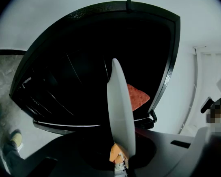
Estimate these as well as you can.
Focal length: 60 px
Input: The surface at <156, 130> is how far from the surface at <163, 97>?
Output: 56.6 cm
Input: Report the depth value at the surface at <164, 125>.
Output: 65.7 cm
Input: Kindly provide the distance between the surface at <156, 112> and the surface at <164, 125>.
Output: 32.9 cm
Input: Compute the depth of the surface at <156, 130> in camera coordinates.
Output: 70.2 cm
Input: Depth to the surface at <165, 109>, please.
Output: 61.2 cm
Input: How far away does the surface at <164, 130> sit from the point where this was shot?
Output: 67.2 cm
